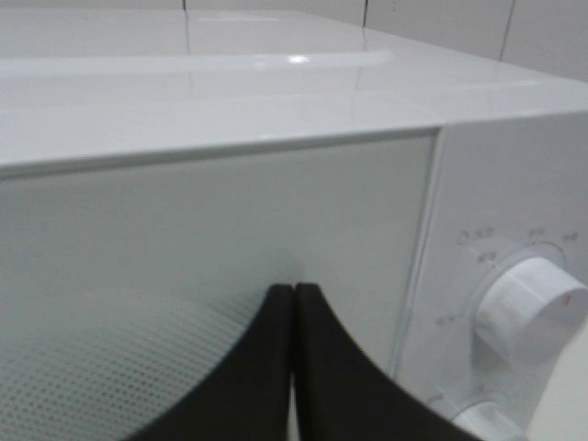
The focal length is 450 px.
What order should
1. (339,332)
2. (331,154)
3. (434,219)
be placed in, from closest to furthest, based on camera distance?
(339,332) < (331,154) < (434,219)

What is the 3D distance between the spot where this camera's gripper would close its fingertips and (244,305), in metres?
0.013

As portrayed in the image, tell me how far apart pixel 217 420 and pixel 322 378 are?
0.77 inches

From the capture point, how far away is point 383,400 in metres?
0.069

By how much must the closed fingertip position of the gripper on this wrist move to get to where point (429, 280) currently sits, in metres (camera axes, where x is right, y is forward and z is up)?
(0.045, 0.029, 0.005)

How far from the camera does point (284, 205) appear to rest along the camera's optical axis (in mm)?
114

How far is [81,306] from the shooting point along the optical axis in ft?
0.338

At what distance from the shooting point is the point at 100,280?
102 millimetres

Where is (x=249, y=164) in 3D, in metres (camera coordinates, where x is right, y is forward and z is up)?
(-0.010, 0.106, 0.008)

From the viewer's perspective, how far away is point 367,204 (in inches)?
4.92

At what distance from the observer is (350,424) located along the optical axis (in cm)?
6.1

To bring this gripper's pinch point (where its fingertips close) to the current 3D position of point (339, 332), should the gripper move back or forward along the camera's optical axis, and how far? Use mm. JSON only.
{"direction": "back", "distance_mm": 29}

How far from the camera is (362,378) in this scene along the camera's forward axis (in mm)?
75

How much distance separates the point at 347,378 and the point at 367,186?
2.31 inches

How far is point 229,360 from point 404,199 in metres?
0.071

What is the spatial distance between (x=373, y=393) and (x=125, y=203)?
0.206 ft

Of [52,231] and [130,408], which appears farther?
[130,408]

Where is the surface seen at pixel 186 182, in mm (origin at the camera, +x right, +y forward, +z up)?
(-24, 101, 4)

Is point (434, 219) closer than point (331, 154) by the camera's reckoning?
No

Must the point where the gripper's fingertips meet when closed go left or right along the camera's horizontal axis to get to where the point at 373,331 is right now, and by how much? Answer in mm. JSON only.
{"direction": "right", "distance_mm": 27}

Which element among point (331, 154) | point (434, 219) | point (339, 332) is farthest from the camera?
point (434, 219)

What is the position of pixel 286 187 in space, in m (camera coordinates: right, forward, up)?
(-0.002, 0.112, 0.003)

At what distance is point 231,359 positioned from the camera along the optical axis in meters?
0.082

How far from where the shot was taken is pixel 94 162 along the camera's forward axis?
92mm

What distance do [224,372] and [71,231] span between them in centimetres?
4.6

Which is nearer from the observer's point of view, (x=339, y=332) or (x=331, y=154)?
(x=339, y=332)
